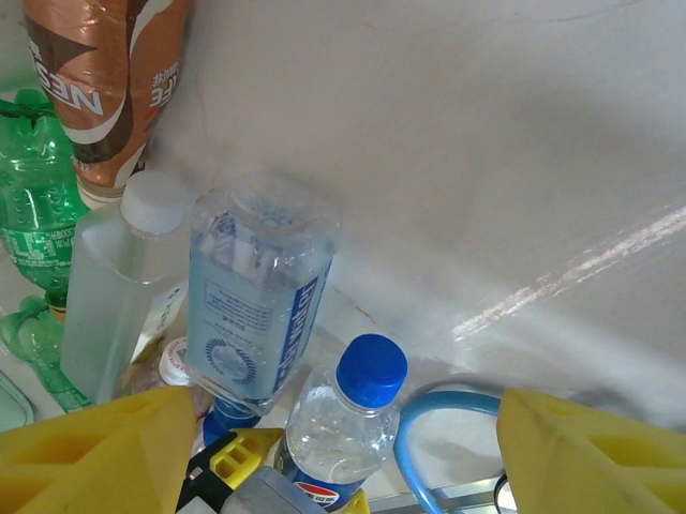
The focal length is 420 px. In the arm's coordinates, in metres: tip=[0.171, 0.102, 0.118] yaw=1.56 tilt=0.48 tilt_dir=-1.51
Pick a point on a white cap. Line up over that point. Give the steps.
White cap: pixel (153, 202)
Going straight down, the gripper lands at: (465, 229)
Offset right in the image ≈ -0.144 m
Offset up in the image ≈ -0.002 m
Image right, in the arm's axes = (cos(yaw), sin(yaw)) = (cos(1.56), sin(1.56)) = (0.011, 1.000)
Image up, in the arm's axes = (-sin(yaw), cos(yaw)) = (-1.000, 0.011)
Move = offset right · image right + offset up · image up = -0.144 · (0.011, 1.000) + (-0.002) · (-1.000, 0.011) = (0.000, -0.144) m
New position = tip + move = (0.171, 0.102) + (0.000, -0.144) = (0.171, -0.042) m
Length of the move = √(0.000² + (-0.144)²) = 0.144 m
Lined up before the move (within 0.02 m)? 0.144 ≥ 0.02, so no
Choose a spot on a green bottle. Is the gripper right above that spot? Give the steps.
Green bottle: pixel (41, 206)
Going straight down, the gripper lands at: (465, 229)
Offset right in the image ≈ -0.234 m
Offset up in the image ≈ -0.017 m (measured parallel to the ground, though from here the point appears above the landing spot)
Image right, in the arm's axes = (cos(yaw), sin(yaw)) = (cos(1.56), sin(1.56)) = (0.011, 1.000)
Image up, in the arm's axes = (-sin(yaw), cos(yaw)) = (-1.000, 0.011)
Move = offset right · image right + offset up · image up = -0.234 · (0.011, 1.000) + (-0.017) · (-1.000, 0.011) = (0.014, -0.234) m
New position = tip + move = (0.171, 0.102) + (0.014, -0.234) = (0.185, -0.132) m
Length of the move = √(0.014² + (-0.234)²) = 0.234 m
Lined up (within 0.02 m)? 0.234 ≥ 0.02, so no
